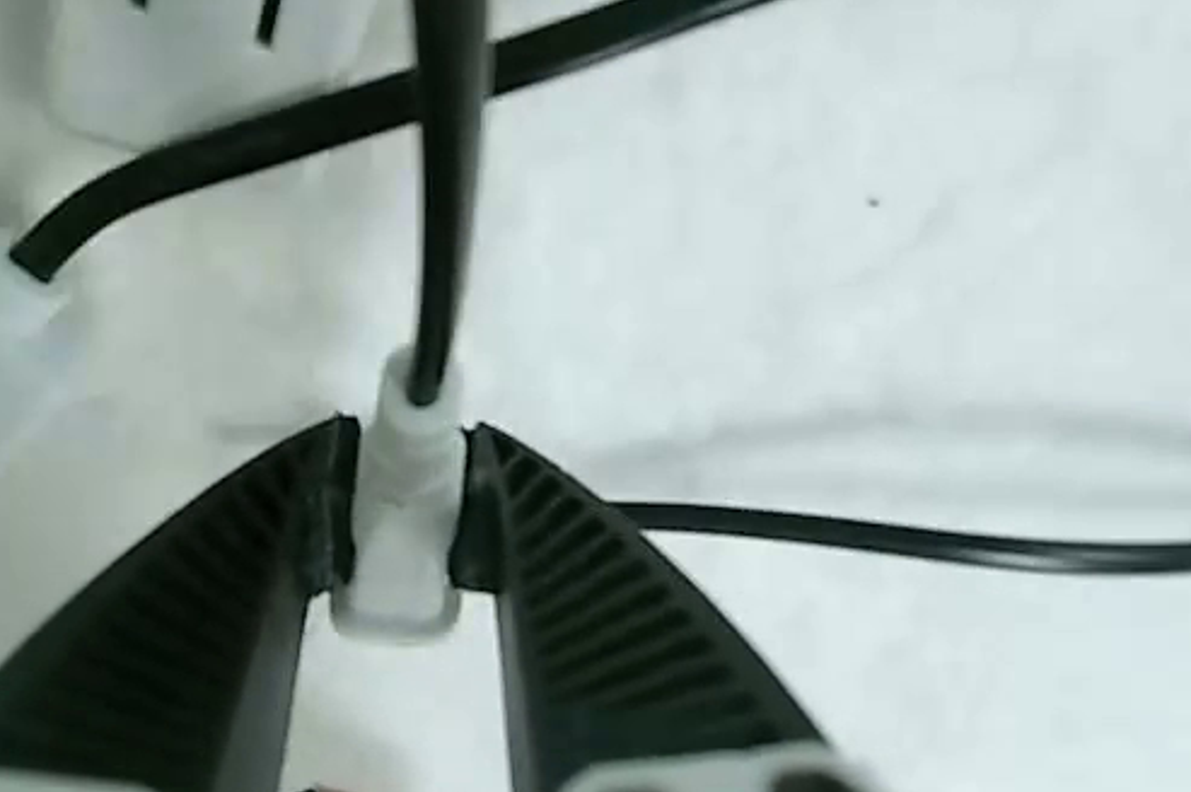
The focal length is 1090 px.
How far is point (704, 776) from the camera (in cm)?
7.7
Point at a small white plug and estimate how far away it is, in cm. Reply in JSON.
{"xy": [399, 595], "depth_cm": 12.8}
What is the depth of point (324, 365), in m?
0.151
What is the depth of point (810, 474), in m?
0.161
